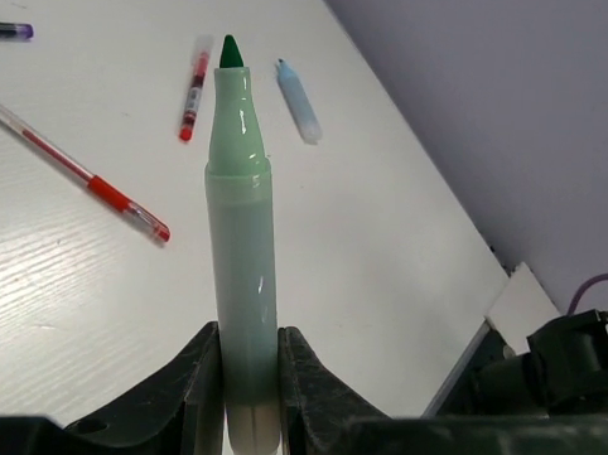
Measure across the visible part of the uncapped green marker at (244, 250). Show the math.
Actual span ≈ 1.3 cm
Edges: (212, 254), (274, 248)
Span in the image = √((274 - 212)² + (254 - 248)²) = 62 px
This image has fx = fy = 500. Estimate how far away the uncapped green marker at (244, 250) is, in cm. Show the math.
Distance = focal length × actual span / span in the image = 500 × 1.3 / 62 = 10.5 cm
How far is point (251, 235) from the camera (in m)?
0.10
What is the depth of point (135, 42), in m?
0.42
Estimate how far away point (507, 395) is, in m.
0.47
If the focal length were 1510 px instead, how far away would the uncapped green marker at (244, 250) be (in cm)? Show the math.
Distance = focal length × actual span / span in the image = 1510 × 1.3 / 62 = 31.7 cm
